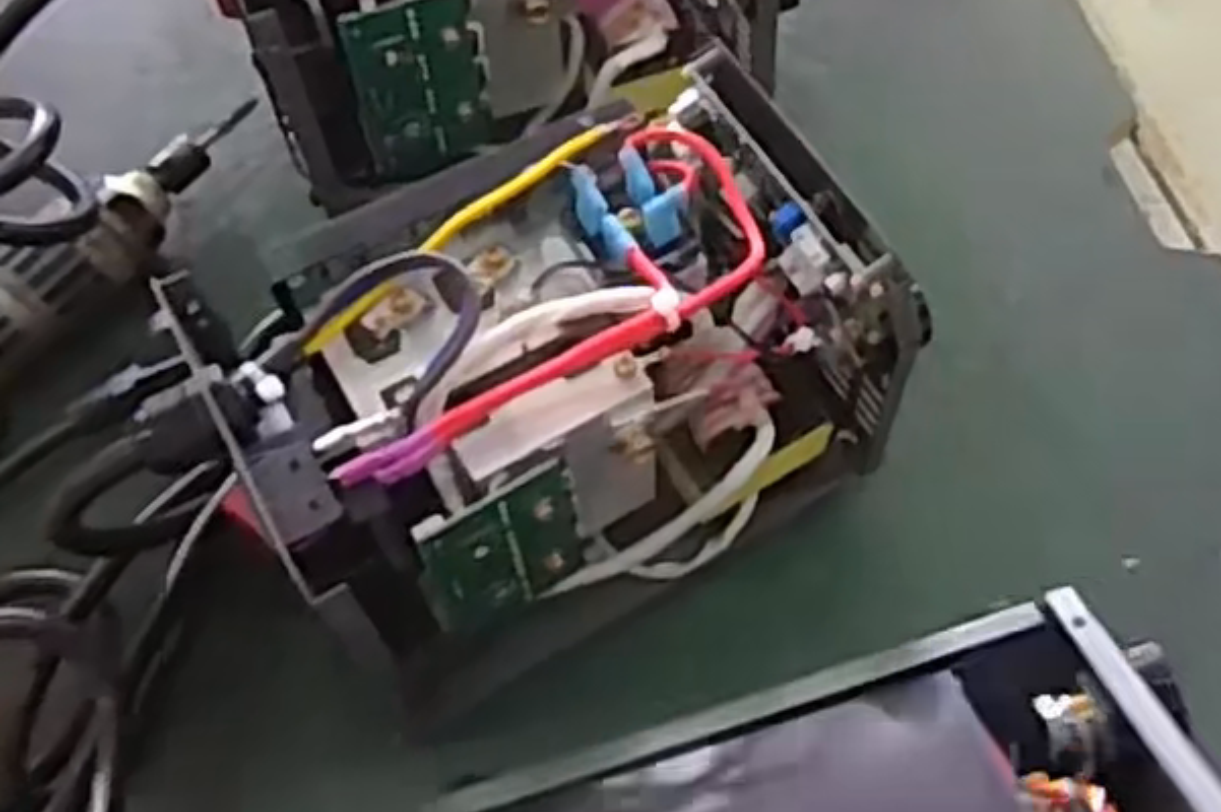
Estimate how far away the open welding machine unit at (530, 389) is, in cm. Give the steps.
Edges: (257, 543), (848, 196)
Physical span ≈ 24.1 cm
Apparent span = sqrt((848 - 257)^2 + (543 - 196)^2) = 685 px
Focal length ≈ 1290 px
Distance from the camera = focal length * physical span / apparent span = 1290 * 24.1 / 685 = 45.4 cm
